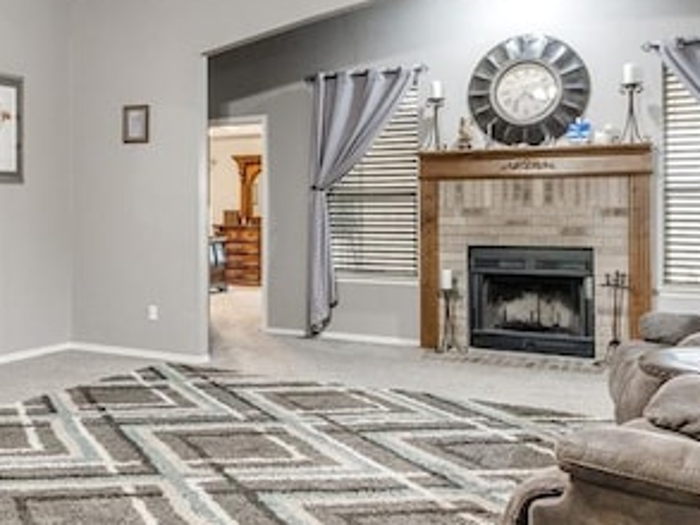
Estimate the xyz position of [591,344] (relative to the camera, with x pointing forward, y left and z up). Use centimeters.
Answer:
(618, -166, -57)

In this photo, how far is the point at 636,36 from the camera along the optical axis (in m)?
6.07

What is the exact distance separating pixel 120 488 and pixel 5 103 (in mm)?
3491

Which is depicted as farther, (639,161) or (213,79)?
(213,79)

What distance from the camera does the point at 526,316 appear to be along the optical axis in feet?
21.2

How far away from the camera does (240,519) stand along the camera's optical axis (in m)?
2.88

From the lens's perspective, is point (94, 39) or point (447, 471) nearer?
point (447, 471)

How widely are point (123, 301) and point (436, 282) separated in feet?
7.98

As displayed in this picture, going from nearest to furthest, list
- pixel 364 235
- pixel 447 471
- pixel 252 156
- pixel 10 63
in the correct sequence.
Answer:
pixel 447 471 < pixel 10 63 < pixel 364 235 < pixel 252 156

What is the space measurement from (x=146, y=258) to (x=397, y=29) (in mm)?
2827

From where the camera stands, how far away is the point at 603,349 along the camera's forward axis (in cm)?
611

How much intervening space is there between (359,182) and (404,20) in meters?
1.40

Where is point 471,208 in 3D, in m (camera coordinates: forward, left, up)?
(6.43, -0.89, 0.42)

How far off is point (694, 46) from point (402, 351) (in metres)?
2.97

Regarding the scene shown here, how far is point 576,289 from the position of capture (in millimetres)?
6289

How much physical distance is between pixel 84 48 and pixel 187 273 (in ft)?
6.54

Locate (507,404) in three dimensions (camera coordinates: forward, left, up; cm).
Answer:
(479, -84, -78)

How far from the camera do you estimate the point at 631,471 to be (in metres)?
1.81

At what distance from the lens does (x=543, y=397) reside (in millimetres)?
5035

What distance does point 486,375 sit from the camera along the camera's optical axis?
5646 millimetres

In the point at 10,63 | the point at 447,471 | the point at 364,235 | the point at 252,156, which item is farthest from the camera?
the point at 252,156

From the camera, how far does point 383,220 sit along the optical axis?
705 centimetres

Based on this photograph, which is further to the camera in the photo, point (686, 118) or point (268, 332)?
point (268, 332)
